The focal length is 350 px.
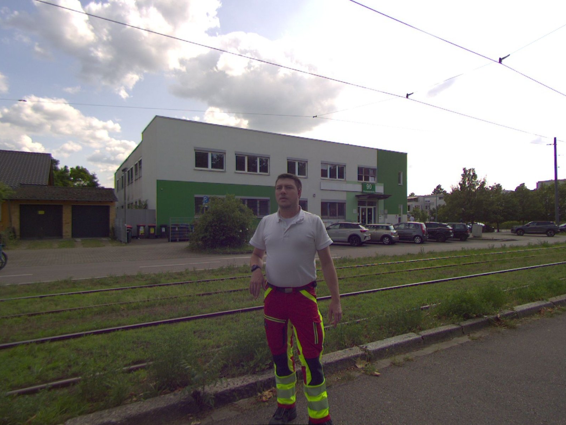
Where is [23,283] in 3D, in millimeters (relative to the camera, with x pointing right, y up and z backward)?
(-5691, -1493, -7732)

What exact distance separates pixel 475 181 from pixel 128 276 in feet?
160

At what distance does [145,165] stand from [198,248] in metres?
15.7

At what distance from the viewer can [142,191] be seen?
32155 millimetres

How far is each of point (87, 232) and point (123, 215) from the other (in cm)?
261

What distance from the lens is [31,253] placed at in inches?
637

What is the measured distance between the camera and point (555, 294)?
240 inches

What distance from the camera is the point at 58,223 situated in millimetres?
24380

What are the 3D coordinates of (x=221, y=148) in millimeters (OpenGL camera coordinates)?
(-5310, 5285, -30277)

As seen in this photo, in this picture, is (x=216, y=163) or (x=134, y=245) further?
(x=216, y=163)

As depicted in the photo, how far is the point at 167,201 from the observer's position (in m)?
27.8

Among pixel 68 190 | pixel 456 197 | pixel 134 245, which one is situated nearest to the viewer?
pixel 134 245

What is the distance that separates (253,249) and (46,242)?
870 inches

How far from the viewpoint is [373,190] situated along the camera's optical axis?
3972cm

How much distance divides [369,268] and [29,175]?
2852 cm

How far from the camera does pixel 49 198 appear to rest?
78.5 ft

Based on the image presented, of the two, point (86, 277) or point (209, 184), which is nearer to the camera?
point (86, 277)

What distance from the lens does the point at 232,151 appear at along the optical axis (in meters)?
30.8

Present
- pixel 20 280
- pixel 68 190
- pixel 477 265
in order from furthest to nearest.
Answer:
pixel 68 190 → pixel 477 265 → pixel 20 280

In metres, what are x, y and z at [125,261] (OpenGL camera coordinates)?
(-5.93, -1.78, -13.18)

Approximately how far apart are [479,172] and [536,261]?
124 feet

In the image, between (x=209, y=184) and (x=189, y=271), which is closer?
(x=189, y=271)

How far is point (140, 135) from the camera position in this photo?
32278 mm
